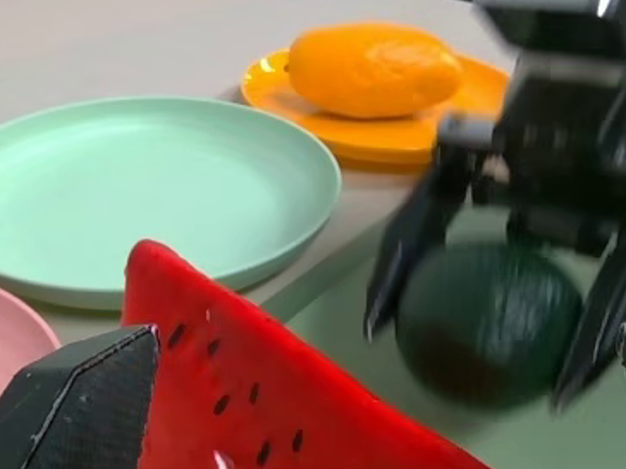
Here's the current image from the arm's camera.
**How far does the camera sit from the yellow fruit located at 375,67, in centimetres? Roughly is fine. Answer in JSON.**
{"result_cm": 41}

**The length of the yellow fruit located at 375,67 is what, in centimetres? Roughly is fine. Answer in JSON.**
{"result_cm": 11}

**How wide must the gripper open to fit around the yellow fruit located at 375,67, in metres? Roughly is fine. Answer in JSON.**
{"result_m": 0.06}

